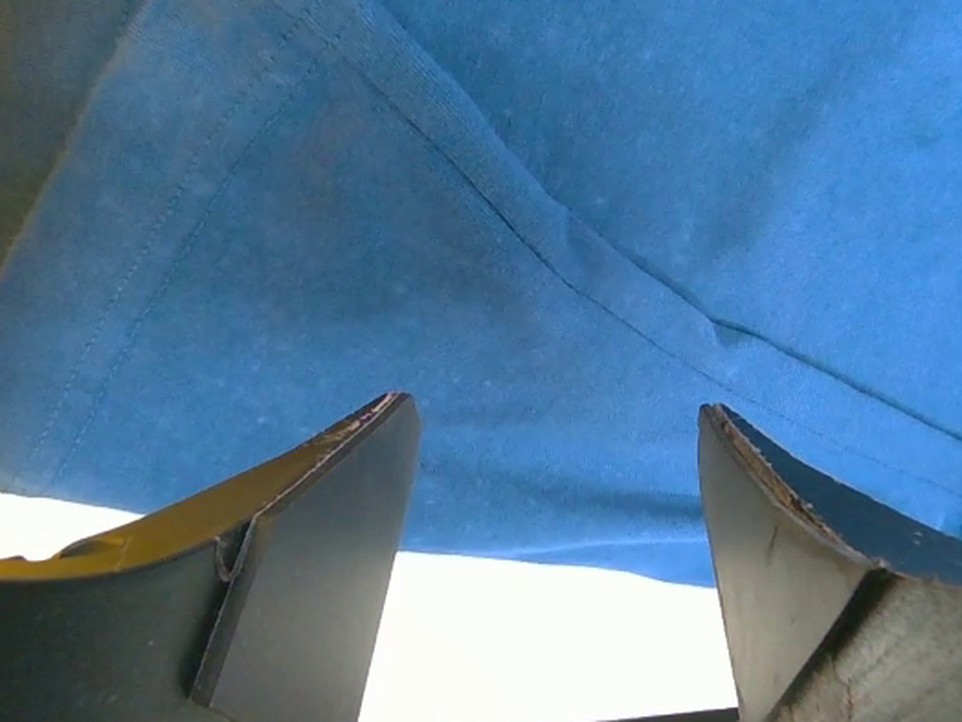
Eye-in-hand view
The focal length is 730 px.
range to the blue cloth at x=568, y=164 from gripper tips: 5.9cm
